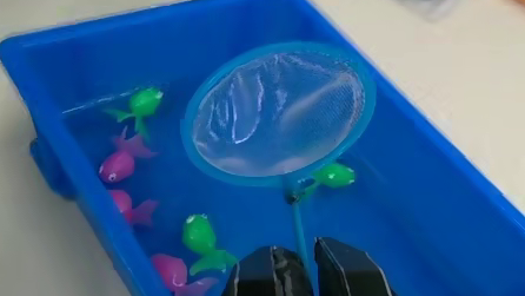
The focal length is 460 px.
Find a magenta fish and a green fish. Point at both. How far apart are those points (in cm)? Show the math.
Magenta fish: pixel (141, 218), depth ≈ 25.8 cm
Green fish: pixel (199, 237), depth ≈ 24.8 cm
Difference in the image plane ≈ 3.5 cm
Depth difference = 25.8 - 24.8 = 1.0 cm
Straight-line distance = √(difference in the image plane² + depth difference²) = √(3.5² + 1.0²) = 3.6 cm
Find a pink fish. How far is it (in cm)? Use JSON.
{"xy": [173, 271], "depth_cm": 23.9}
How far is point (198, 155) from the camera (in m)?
0.186
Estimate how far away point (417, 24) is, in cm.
48.8
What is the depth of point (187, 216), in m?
0.262
